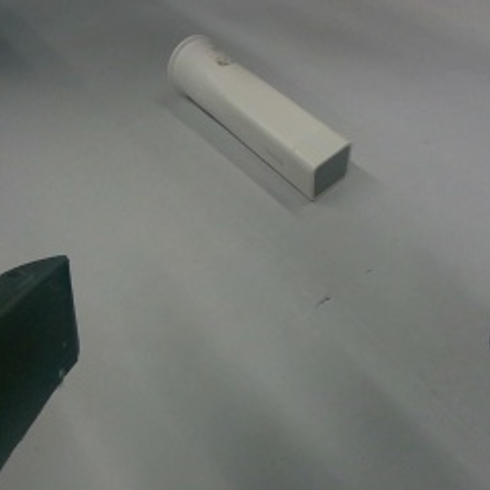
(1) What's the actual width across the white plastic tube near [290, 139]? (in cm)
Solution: 2.4 cm.
